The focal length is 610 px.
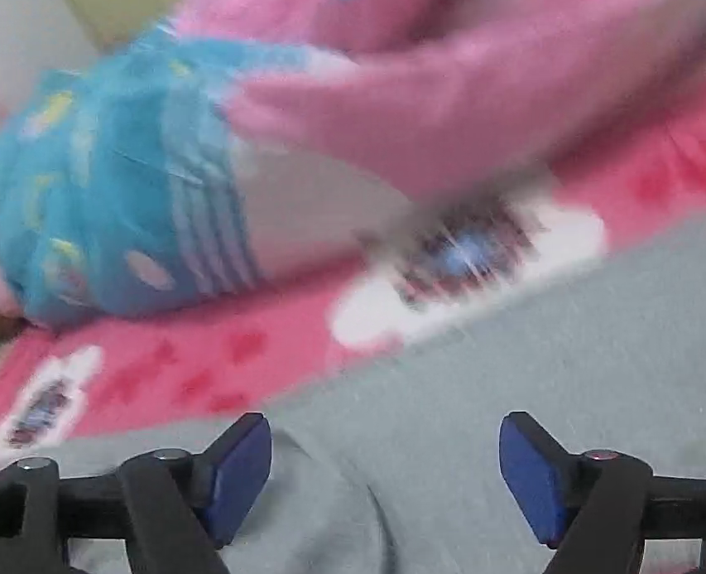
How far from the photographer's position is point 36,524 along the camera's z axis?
0.07 metres

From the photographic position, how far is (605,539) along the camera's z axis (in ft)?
0.22

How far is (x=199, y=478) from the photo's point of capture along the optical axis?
0.09 m

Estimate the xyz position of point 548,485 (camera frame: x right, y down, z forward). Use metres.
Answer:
(0.032, 0.033, 0.096)

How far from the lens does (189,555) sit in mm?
68

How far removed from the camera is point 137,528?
0.07 metres

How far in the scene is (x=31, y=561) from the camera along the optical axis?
0.06 metres

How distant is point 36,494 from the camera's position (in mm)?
77

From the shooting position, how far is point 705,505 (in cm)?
7.8

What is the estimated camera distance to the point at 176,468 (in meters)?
0.09

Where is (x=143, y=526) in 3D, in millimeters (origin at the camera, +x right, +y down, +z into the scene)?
(-28, 31, 74)
